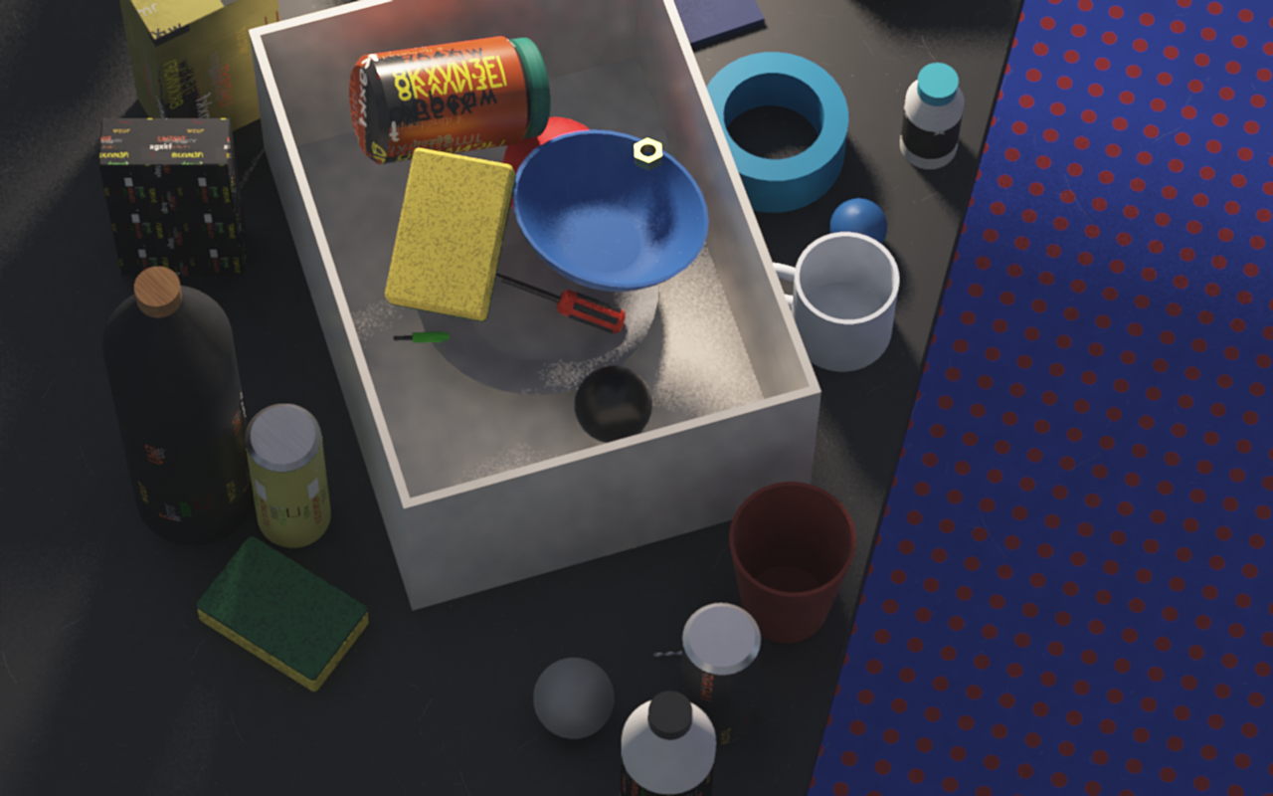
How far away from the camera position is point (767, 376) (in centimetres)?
300.5

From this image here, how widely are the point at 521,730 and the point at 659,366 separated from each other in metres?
0.305

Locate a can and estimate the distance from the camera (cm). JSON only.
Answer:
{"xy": [288, 475], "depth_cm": 287.4}

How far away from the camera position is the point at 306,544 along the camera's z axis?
2.980m

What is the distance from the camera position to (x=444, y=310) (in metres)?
2.930

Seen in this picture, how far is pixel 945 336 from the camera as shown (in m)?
3.996

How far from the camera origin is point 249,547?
9.699 ft

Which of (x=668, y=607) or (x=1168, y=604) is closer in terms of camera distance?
(x=668, y=607)

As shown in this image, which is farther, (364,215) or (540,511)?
(364,215)

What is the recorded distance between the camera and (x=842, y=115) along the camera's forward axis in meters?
3.100

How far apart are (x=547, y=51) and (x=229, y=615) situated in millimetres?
510

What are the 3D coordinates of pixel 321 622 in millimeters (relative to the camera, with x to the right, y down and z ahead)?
(-223, 159, 2931)

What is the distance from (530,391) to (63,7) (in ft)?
1.646

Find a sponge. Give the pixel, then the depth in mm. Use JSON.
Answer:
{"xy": [282, 613], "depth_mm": 2933}

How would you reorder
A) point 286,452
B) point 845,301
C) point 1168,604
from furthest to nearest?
point 1168,604, point 845,301, point 286,452

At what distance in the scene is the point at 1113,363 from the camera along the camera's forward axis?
398.5cm

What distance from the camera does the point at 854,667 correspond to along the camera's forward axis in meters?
3.837

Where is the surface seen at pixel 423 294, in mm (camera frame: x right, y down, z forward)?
(-151, -73, 2924)

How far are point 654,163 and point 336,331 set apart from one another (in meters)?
0.262
